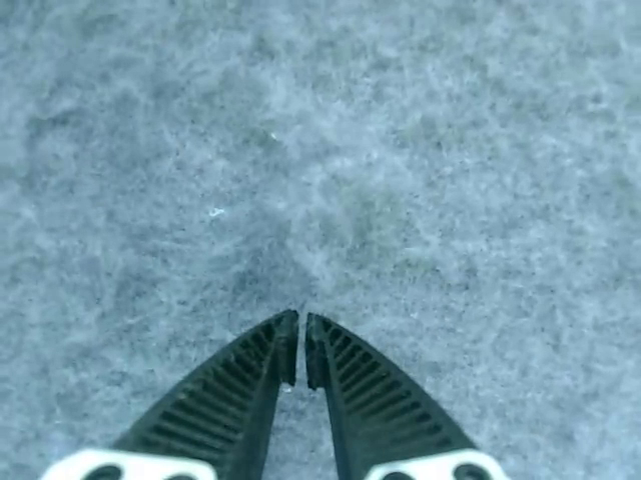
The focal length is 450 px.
Can you tell how far point (x=447, y=448) is from the camera? Measure in millimetres. 80
distance camera the table @ (x=421, y=141)
Measure in millimetres. 141
Compute the depth of point (x=79, y=267) in camera coordinates. Measure in millimetres. 142
